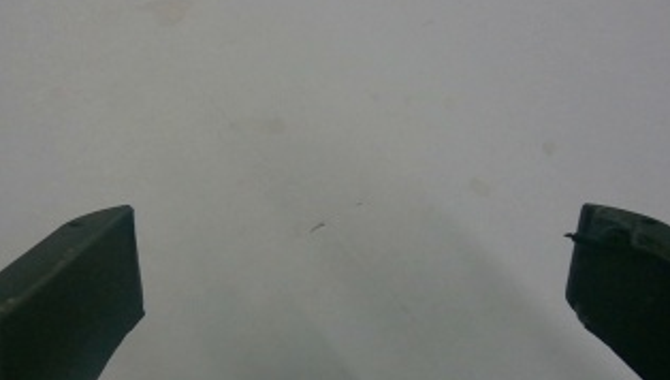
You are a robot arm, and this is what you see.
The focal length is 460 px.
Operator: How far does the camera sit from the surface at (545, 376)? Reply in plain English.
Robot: Depth: 16.3 cm.
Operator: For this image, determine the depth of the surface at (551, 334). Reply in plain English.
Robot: Estimated at 17.1 cm.
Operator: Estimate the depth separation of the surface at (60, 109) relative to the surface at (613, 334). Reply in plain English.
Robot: 10.8 cm farther.
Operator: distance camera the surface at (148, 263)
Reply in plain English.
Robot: The depth is 16.4 cm.
